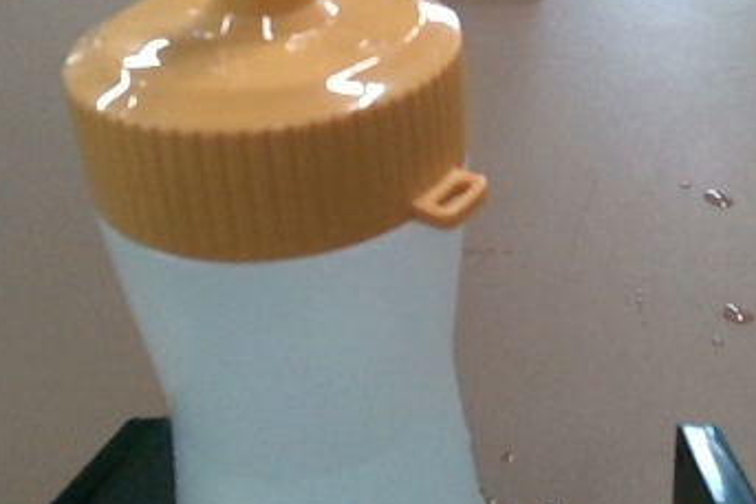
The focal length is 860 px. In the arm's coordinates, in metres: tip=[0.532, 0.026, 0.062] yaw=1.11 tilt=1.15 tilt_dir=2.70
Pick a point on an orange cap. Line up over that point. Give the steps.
Orange cap: pixel (270, 106)
Spot straight below the gripper: (432, 441)
Error right in the picture ≈ -0.010 m
Error up in the picture ≈ -0.029 m, ignoring height (the point only appears above the landing spot because of the viewpoint)
Picture right, in the arm's axes = (cos(yaw), sin(yaw)) = (cos(1.11), sin(1.11)) = (0.445, 0.896)
Picture up, in the arm's axes = (-sin(yaw), cos(yaw)) = (-0.896, 0.445)
Move = error right × picture right + error up × picture up = -0.010 × (0.445, 0.896) + (-0.029) × (-0.896, 0.445) = (0.022, -0.022) m
Target = tip + move = (0.532, 0.026) + (0.022, -0.022) = (0.554, 0.004) m
Length of the move = √(0.022² + (-0.022)²) = 0.031 m
Already lined up (within 0.02 m)? 0.031 ≥ 0.02, so no
